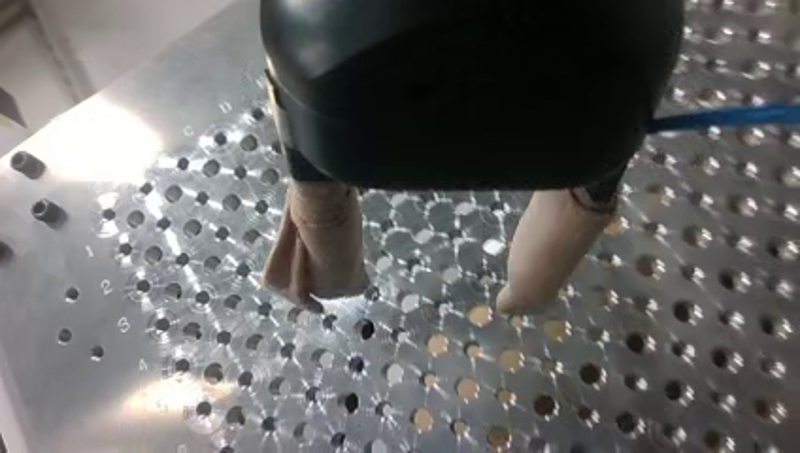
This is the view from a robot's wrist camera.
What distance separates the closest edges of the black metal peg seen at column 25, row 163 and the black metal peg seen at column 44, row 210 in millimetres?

15mm

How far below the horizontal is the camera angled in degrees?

70°

